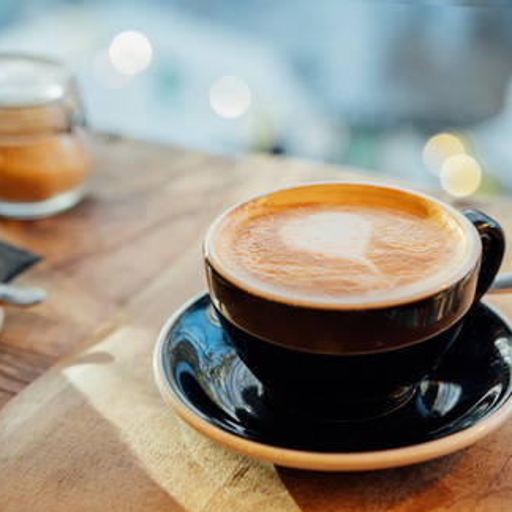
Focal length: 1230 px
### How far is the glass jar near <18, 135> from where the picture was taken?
696mm

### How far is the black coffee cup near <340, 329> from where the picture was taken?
459mm

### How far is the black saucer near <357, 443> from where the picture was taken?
486mm

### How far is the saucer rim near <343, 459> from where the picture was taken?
453mm

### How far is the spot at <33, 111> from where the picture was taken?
689mm

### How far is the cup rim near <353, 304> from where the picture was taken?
455mm

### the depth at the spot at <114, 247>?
681mm

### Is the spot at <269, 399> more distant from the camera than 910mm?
no

